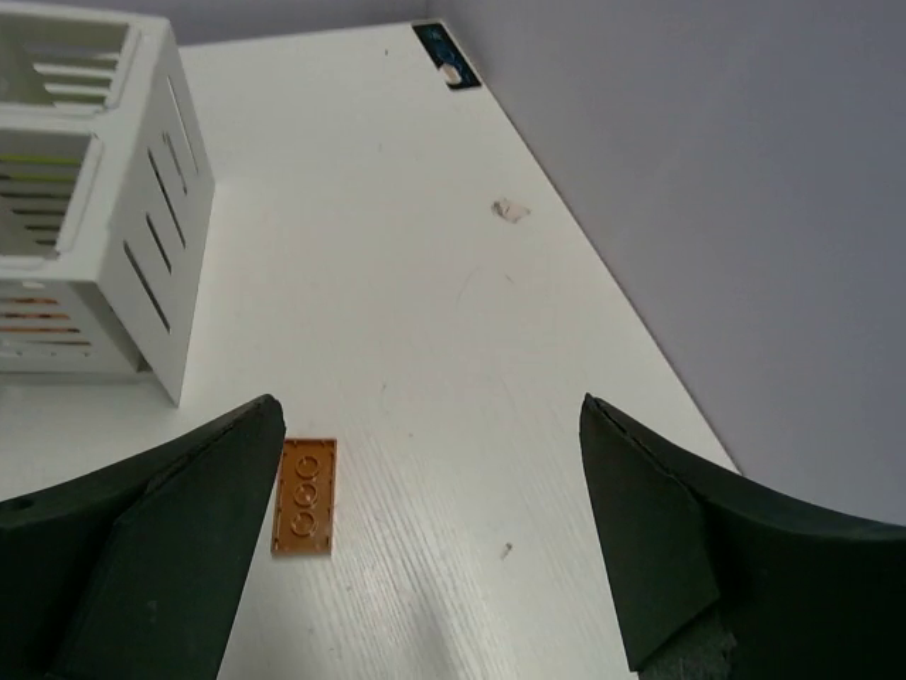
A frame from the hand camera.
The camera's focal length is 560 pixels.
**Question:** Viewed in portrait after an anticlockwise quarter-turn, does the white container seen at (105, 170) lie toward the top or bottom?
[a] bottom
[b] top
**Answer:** a

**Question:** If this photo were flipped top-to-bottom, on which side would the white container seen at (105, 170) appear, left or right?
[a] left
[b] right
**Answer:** a

